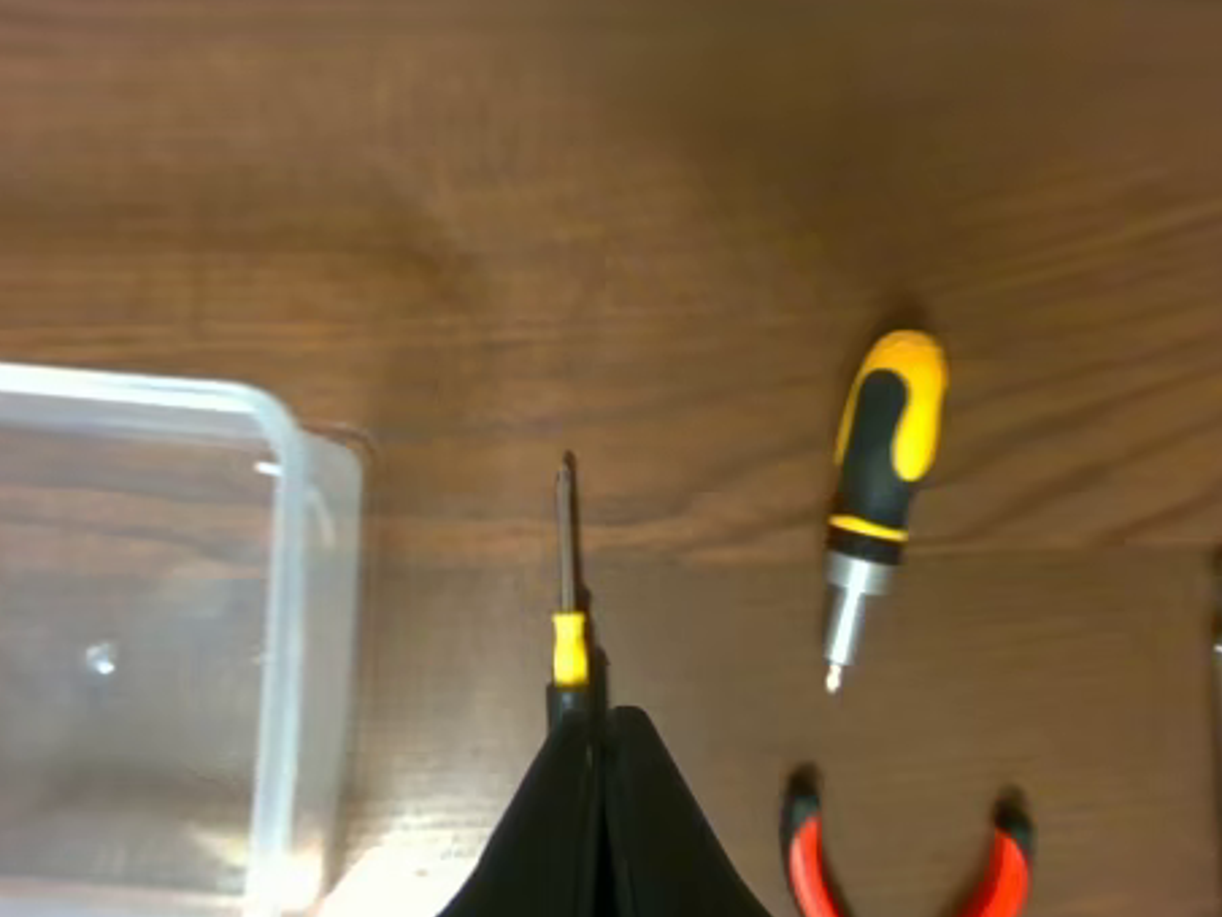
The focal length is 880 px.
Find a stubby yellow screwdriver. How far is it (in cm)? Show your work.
Pixel: (890, 423)
Opposite edges: (826, 684), (914, 330)
Size in pixels = sqrt((914 - 826)**2 + (684 - 330)**2) = 365 px
Real size ~ 12.3 cm
Distance from the camera = focal length * real size / size in pixels = 880 * 12.3 / 365 = 29.7 cm
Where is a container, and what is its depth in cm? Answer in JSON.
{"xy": [50, 542], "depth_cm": 30.9}
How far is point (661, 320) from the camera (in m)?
0.309
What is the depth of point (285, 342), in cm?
31.1
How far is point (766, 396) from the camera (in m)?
0.307
